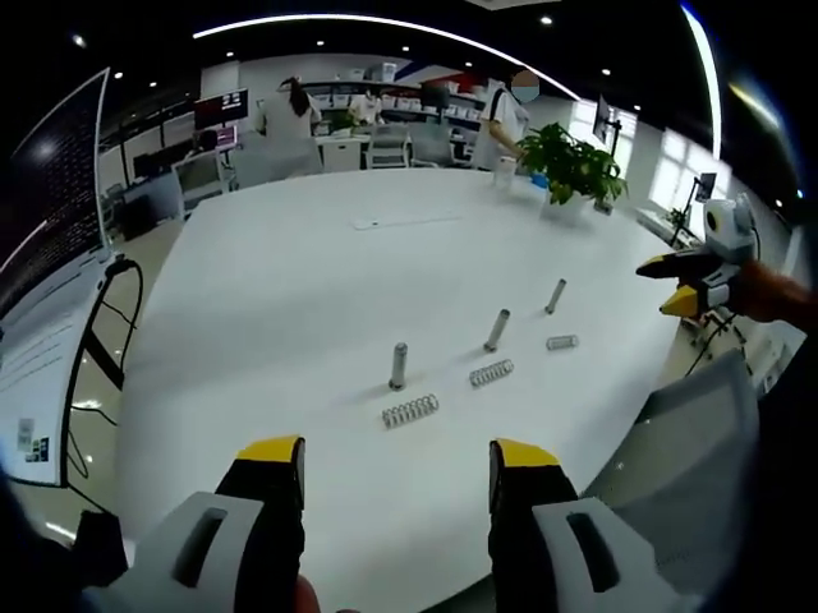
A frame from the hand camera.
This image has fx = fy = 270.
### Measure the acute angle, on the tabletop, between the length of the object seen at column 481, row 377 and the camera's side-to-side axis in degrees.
24

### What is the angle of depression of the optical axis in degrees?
39

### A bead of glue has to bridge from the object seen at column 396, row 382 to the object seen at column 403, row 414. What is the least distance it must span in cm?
1.8

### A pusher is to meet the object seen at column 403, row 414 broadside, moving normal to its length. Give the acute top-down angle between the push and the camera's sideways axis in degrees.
58

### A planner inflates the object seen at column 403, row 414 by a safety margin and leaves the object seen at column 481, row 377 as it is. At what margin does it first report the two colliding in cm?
4.6

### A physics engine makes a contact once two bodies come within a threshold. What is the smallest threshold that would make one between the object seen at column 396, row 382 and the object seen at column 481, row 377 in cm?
7.0

